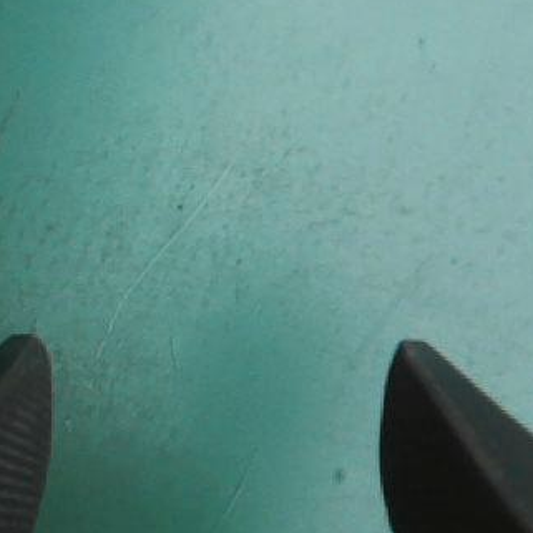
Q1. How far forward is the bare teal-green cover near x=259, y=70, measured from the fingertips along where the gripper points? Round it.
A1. 22 cm

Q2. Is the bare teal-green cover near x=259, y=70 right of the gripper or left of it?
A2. Right

